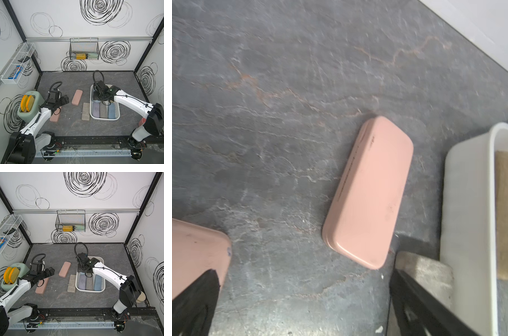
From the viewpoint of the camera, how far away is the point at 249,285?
6.33 inches

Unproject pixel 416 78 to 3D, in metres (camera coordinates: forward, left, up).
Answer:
(0.351, -0.124, 0.141)

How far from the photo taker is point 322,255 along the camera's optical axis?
0.207 meters

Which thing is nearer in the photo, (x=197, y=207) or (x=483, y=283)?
(x=197, y=207)

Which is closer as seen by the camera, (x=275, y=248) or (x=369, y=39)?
(x=275, y=248)

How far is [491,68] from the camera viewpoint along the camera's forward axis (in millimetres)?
508

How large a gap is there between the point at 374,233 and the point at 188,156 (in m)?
0.198

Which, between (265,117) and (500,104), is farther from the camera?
(500,104)

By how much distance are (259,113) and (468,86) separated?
432 millimetres

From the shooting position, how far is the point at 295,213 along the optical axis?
19.7 centimetres

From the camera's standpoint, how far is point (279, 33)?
8.68 inches

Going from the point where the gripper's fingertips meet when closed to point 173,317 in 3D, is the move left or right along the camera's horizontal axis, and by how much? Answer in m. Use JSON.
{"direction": "left", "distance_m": 0.038}

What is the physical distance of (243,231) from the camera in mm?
165

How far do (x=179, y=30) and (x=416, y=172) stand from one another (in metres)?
0.337

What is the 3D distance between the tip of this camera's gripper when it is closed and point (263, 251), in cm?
10.1

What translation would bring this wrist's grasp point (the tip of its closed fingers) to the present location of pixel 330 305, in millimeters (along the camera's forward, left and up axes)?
(109, -6, -87)

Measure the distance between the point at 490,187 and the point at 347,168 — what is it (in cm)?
17.2

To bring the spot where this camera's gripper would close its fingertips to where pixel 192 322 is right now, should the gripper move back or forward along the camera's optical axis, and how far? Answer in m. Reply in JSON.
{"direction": "back", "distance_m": 0.029}

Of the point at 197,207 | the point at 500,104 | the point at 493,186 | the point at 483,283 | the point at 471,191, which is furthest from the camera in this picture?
the point at 500,104

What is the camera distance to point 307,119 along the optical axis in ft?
0.731

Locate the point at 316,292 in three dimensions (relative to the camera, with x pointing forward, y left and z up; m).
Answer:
(0.196, 0.026, -0.123)

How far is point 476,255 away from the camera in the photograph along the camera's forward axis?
252 millimetres

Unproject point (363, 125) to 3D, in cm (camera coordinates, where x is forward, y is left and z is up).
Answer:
(26.1, -2.7, 5.2)

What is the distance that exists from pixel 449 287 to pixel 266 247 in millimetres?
225

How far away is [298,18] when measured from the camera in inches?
9.43

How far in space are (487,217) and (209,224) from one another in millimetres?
304

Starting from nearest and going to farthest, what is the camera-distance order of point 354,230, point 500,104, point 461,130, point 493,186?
point 354,230 → point 493,186 → point 461,130 → point 500,104
